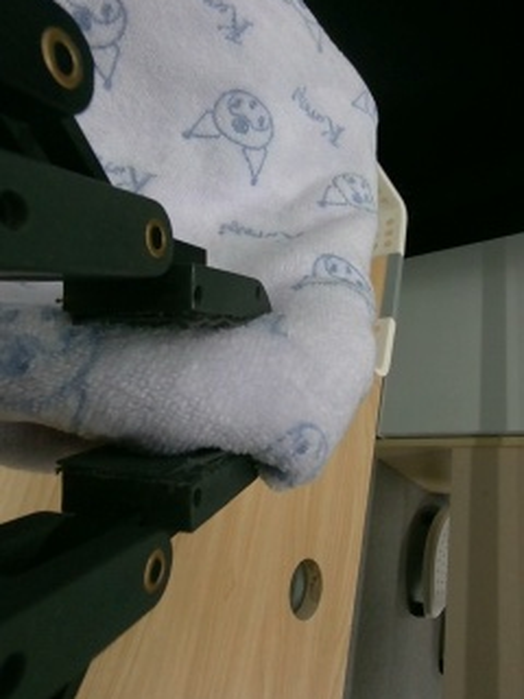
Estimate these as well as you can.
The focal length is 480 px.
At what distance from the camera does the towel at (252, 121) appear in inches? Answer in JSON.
{"value_in": 6}
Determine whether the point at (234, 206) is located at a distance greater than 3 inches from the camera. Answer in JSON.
{"value": true}
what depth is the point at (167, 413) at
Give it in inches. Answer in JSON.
{"value_in": 3}
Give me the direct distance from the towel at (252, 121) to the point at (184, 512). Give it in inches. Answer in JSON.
{"value_in": 5}
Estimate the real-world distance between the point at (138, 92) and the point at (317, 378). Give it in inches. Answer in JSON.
{"value_in": 4}
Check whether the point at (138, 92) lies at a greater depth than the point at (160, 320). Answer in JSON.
{"value": true}
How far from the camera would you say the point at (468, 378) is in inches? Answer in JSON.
{"value_in": 58}
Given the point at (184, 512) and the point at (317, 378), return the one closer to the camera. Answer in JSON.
{"value": "point at (184, 512)"}
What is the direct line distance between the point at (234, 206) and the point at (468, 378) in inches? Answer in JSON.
{"value_in": 59}
